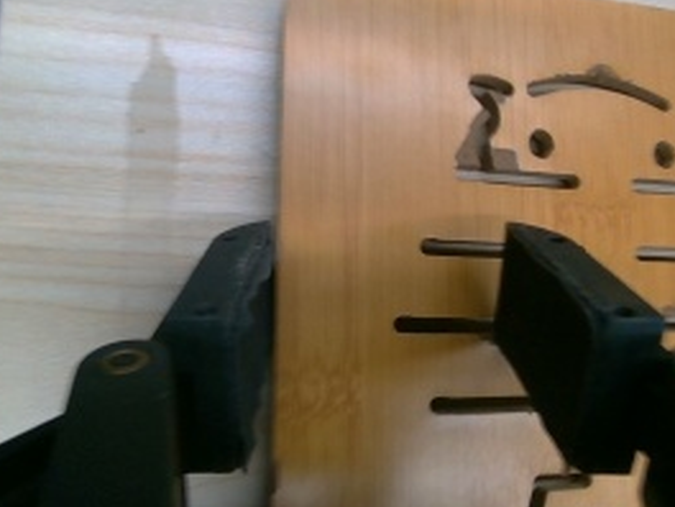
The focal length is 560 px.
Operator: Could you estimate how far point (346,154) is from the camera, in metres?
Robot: About 0.094m.
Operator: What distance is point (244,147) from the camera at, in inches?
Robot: Point (244,147) sits about 4.5in away.
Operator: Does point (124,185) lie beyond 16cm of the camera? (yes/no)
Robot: No.
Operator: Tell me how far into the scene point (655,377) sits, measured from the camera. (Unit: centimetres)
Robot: It's about 7.0cm away.
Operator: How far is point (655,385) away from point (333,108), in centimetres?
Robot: About 6.3cm.
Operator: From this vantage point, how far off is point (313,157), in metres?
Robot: Its depth is about 0.093m.
